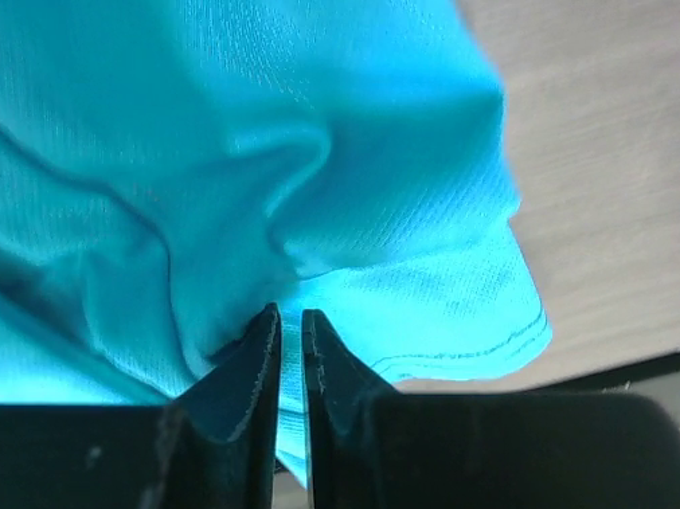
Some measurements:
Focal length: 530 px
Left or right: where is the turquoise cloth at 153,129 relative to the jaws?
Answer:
left
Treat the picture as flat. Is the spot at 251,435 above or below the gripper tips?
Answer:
below
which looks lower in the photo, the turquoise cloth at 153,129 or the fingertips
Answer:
the fingertips
